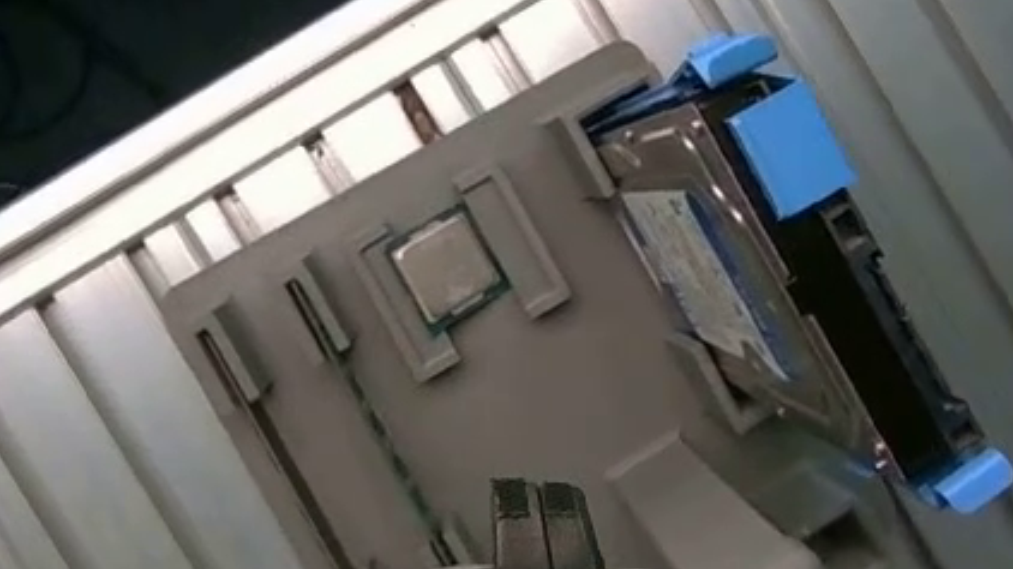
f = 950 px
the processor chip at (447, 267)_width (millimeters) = 32
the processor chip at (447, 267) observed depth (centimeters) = 35
